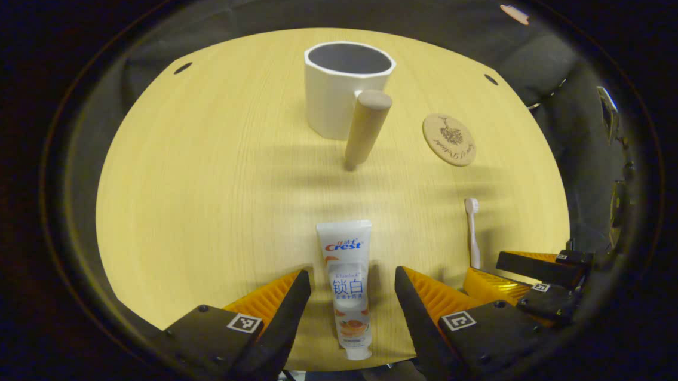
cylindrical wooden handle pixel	x=365, y=128
